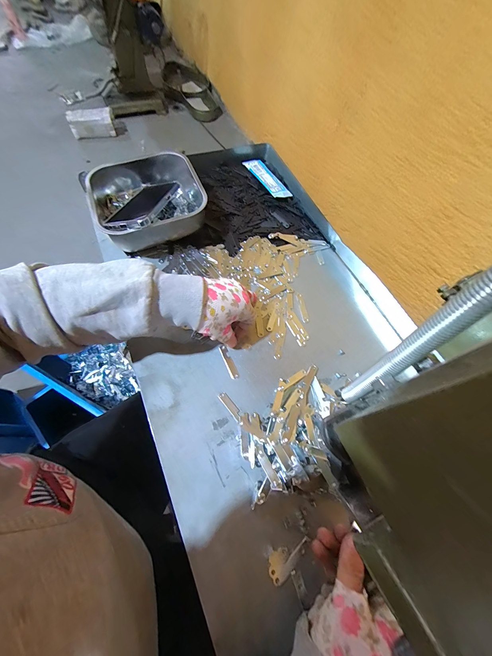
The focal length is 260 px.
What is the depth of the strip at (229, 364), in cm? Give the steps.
Edges: (221, 345), (236, 379)
Actual span parallel to the image plane ≈ 5.2 cm
Span in pixels = √((236 − 221)² + (379 − 345)²) = 37 px
Distance from the camera = focal length × actual span / span in pixels = 260 × 5.2 / 37 = 36.5 cm
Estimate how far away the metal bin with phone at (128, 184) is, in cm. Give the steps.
Edges: (92, 218), (202, 184)
Actual span parallel to the image plane ≈ 20.3 cm
Span in pixels = √((202 − 92)² + (218 − 184)²) = 115 px
Distance from the camera = focal length × actual span / span in pixels = 260 × 20.3 / 115 = 45.9 cm
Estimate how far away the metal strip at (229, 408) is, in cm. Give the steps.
Edges: (219, 394), (241, 421)
Actual span parallel to the image plane ≈ 4.7 cm
Span in pixels = √((241 − 219)² + (421 − 394)²) = 35 px
Distance from the camera = focal length × actual span / span in pixels = 260 × 4.7 / 35 = 34.9 cm
